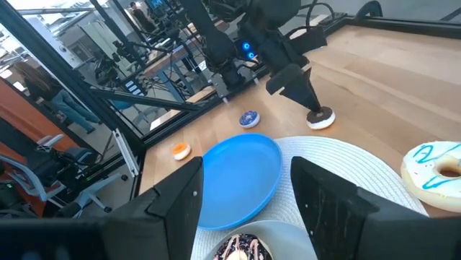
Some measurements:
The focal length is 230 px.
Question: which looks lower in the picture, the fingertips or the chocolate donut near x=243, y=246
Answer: In the picture, the chocolate donut near x=243, y=246 appears lower than the fingertips.

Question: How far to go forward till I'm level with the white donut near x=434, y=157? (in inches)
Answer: The white donut near x=434, y=157 is 5.4 in ahead.

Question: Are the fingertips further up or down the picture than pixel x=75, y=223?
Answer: The fingertips are further up in the picture.

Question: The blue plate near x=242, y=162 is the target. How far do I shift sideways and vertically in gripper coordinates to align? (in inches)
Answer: To line the gripper up with the blue plate near x=242, y=162 in its own frame, it should move 0.4 in to the right and 6.3 in down.

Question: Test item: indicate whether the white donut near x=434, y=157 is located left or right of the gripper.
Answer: Right!

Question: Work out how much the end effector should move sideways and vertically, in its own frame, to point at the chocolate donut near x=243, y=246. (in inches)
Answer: It's 0.2 in to the right and 7.2 in down.

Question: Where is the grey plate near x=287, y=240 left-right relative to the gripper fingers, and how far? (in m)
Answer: My estimate is 0.060 m to the right.

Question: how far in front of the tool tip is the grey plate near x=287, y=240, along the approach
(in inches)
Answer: Roughly 5.2 in.

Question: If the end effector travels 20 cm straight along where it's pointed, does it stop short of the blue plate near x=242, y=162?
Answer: yes

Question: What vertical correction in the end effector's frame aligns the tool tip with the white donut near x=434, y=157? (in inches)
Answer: The up/down move of the end effector in its own frame that lines it up with the white donut near x=434, y=157 is 2.5 in down.

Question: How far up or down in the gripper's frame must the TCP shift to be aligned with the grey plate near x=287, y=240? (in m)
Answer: The up/down offset of the grey plate near x=287, y=240 from the tool axis, in the end effector's frame, is 0.179 m down.

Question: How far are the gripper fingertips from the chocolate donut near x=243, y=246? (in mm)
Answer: 221 mm from the fingertips.

